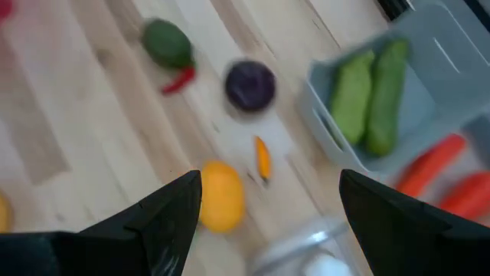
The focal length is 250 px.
Give the sideways direction in the photo in which the red chili at <180, 77> must be moved to align with the gripper.
Right.
For a robot that picked up the green fruit at <166, 42>, which way would it carry it to reach the purple round at <250, 84>, left or right in the frame?
Right.
are my fingertips right of the orange-yellow fruit at <222, 195>? Answer yes or no.
Yes.
which vertical way in the frame should the gripper move to stay clear of the red chili at <180, 77>?
Down.
